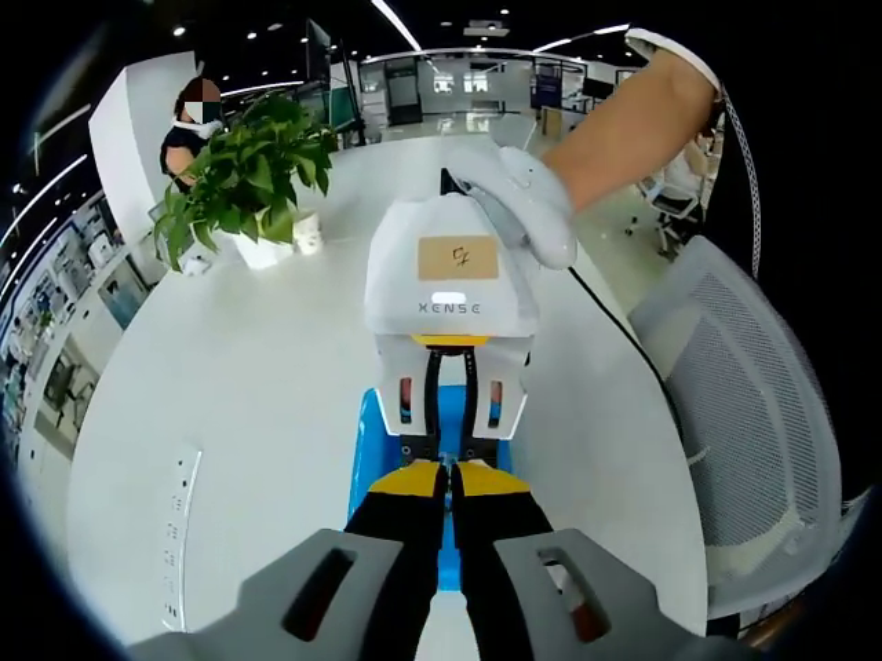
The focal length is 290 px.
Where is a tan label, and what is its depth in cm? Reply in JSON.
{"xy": [448, 258], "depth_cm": 9.2}
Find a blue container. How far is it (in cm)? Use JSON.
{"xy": [378, 450], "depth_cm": 24.8}
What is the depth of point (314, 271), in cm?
47.8
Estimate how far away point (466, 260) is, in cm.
9.1
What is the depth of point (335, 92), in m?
1.04
